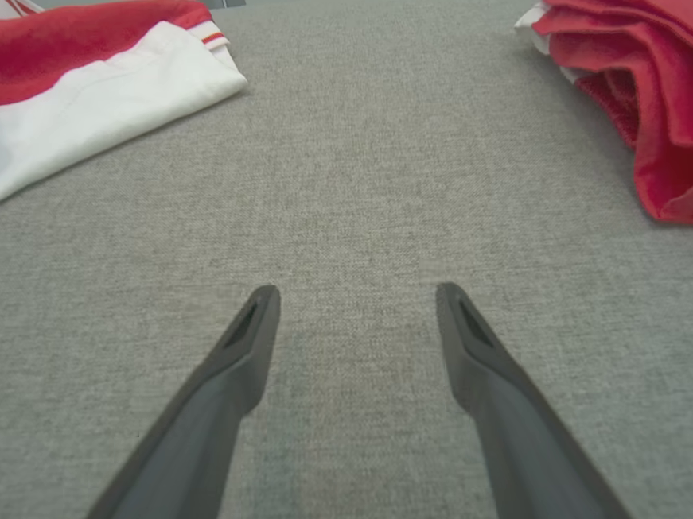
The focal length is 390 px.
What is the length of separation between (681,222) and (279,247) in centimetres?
13.8

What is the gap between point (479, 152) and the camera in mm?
162

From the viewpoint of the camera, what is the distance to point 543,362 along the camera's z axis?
0.11m

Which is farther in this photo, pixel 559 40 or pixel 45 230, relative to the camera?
pixel 559 40

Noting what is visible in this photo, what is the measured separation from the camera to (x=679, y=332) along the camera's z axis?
0.11 metres

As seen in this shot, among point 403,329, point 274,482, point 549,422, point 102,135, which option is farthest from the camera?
point 102,135

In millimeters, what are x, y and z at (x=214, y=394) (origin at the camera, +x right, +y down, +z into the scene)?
(-24, 25, 71)

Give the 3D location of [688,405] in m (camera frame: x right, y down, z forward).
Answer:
(0.092, 0.039, 0.102)

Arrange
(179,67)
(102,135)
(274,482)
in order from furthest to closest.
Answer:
1. (179,67)
2. (102,135)
3. (274,482)

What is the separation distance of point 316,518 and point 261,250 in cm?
8.3

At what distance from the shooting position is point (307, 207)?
149mm

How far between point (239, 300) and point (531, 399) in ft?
0.29

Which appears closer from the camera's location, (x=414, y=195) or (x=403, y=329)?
(x=403, y=329)

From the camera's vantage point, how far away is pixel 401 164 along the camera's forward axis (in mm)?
160

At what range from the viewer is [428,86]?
194mm

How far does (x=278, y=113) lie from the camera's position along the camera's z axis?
0.615 feet

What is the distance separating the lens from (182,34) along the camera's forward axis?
203mm

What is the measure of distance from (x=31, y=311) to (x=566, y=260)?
180mm

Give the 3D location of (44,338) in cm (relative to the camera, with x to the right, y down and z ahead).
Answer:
(-9.8, 2.6, 12.3)

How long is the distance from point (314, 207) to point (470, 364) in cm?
8.9

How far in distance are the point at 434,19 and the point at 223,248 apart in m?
0.21

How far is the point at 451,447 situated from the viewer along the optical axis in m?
0.10

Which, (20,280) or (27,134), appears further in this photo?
(27,134)
